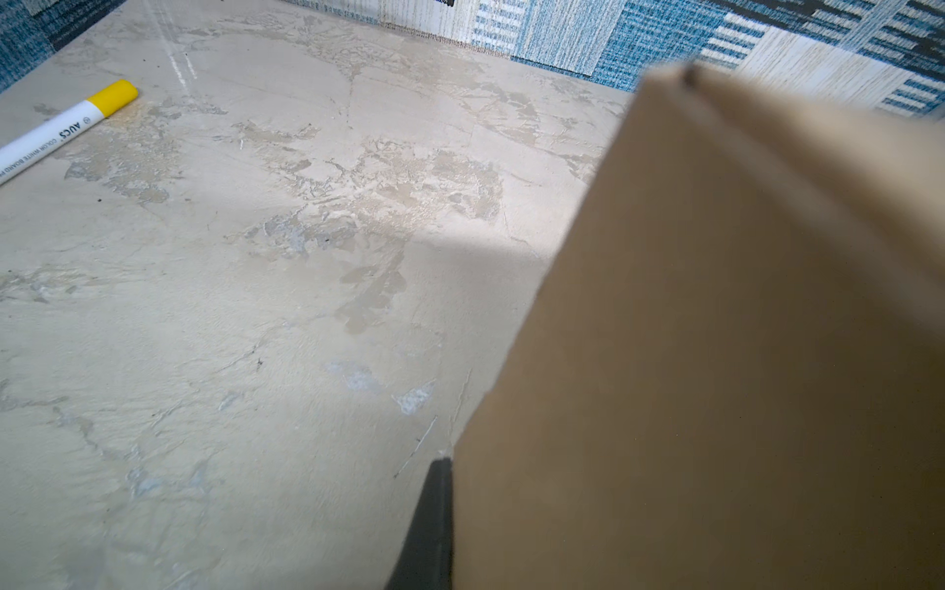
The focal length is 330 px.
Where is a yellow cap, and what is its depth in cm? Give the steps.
Pixel: (119, 93)
Edges: (97, 108), (131, 84)
Size in the image = sqrt((131 - 97)**2 + (108 - 84)**2) = 42 px
True size ~ 3.3 cm
Depth = focal length * true size / size in the image = 330 * 3.3 / 42 = 25.9 cm
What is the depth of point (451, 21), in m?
0.47
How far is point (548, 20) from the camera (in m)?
0.47
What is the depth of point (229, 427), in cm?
18.7
